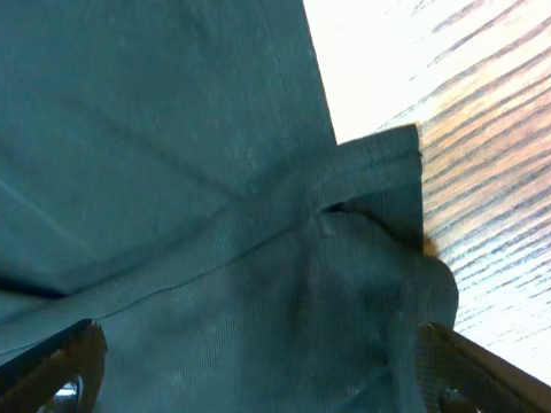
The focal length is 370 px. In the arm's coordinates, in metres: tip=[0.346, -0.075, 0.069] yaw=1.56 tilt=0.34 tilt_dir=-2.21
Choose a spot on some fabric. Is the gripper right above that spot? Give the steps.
Fabric: pixel (132, 193)
Where the gripper would land: (306, 245)
Gap right in the picture ≈ -0.090 m
Gap up in the picture ≈ 0.018 m
Picture right, in the arm's axes = (cos(yaw), sin(yaw)) = (cos(1.56), sin(1.56)) = (0.011, 1.000)
Picture up, in the arm's axes = (-sin(yaw), cos(yaw)) = (-1.000, 0.011)
Move = gap right * picture right + gap up * picture up = -0.090 * (0.011, 1.000) + 0.018 * (-1.000, 0.011) = (-0.019, -0.090) m
Target = tip + move = (0.346, -0.075) + (-0.019, -0.090) = (0.327, -0.165) m
Distance to move = sqrt((-0.019)^2 + (-0.090)^2) = 0.092 m
Lined up (within 0.02 m)? 0.092 >= 0.02, so no
